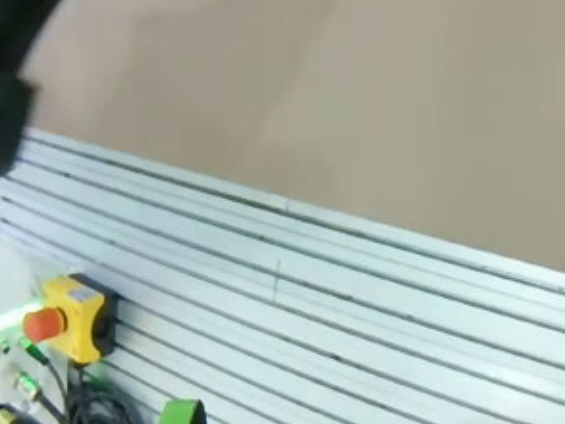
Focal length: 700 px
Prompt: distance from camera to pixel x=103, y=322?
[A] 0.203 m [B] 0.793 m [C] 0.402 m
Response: [B] 0.793 m

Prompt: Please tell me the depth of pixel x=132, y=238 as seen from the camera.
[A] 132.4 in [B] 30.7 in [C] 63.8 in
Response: [B] 30.7 in

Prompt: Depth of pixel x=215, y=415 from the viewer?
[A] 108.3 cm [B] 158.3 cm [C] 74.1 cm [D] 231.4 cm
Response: [C] 74.1 cm

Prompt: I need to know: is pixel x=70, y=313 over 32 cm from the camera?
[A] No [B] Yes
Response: [B] Yes

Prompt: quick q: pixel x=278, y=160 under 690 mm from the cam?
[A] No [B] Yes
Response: [B] Yes

